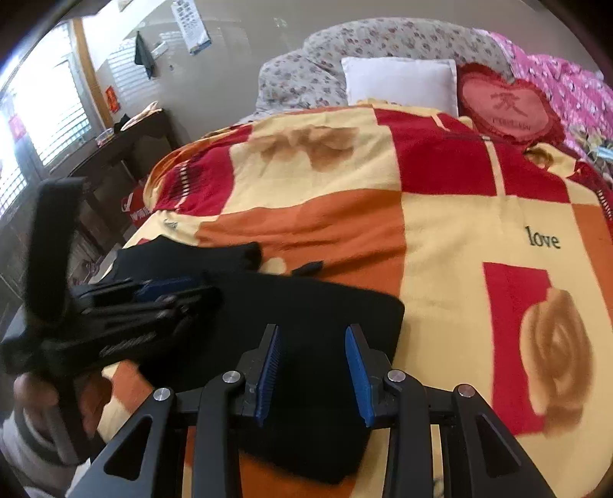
<question>What's the range from the camera to pixel (506, 338)?
(1) 26.4 cm
(2) 12.9 cm
(3) 6.3 cm
(4) 3.1 cm</question>
<answer>(2)</answer>
<question>What's the range from the camera to pixel (310, 84)?
(1) 69.7 cm
(2) 136.2 cm
(3) 266.1 cm</question>
<answer>(1)</answer>
<question>What's the range from the camera to pixel (288, 94)?
(1) 45.6 cm
(2) 75.5 cm</question>
<answer>(2)</answer>
<question>What's the range from the camera to pixel (424, 357)?
(1) 14.3 cm
(2) 25.2 cm</question>
<answer>(1)</answer>
<question>What's the range from the camera to pixel (325, 88)?
(1) 42.6 cm
(2) 68.5 cm</question>
<answer>(2)</answer>
<question>What's the range from the camera to pixel (448, 224)?
(1) 12.1 cm
(2) 21.1 cm</question>
<answer>(2)</answer>
<question>quick q: pixel (136, 163) under 80 cm from the cam?
(1) Yes
(2) No</question>
<answer>(2)</answer>
<question>Kindly provide the distance between pixel (506, 338) and pixel (288, 94).
(1) 47.9 cm
(2) 101.4 cm</question>
<answer>(2)</answer>
